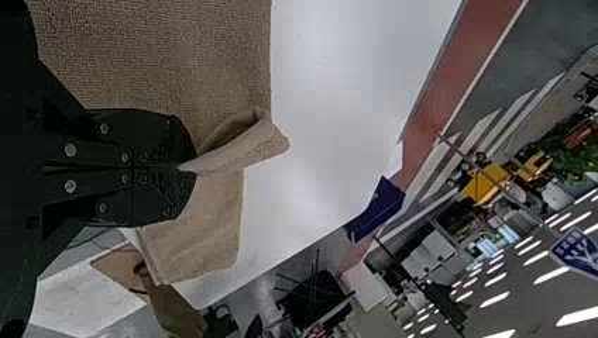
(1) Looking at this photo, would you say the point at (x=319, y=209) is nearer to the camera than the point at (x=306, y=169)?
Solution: No
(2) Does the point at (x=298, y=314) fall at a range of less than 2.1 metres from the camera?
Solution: No
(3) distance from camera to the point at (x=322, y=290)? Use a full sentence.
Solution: The picture puts the point at (x=322, y=290) at a depth of 4.12 metres.
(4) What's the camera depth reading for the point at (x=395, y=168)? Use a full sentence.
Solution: The point at (x=395, y=168) appears at a camera distance of 2.98 metres.
